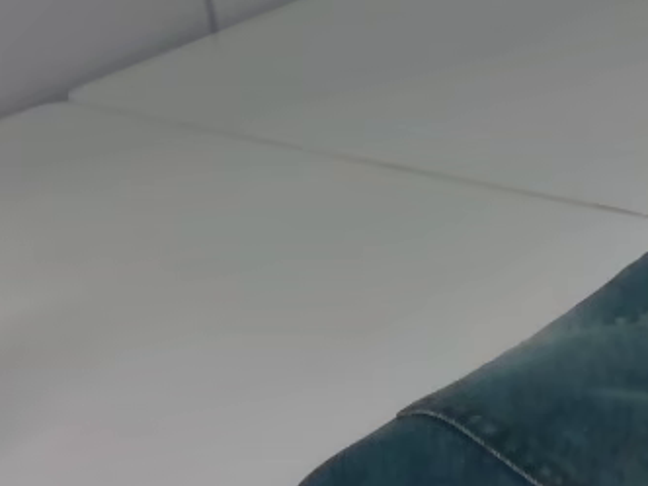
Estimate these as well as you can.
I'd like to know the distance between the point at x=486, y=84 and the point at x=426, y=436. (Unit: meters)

0.504 meters

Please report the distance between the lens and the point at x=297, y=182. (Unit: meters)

0.733 meters

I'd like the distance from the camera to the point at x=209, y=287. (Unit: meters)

0.614 meters

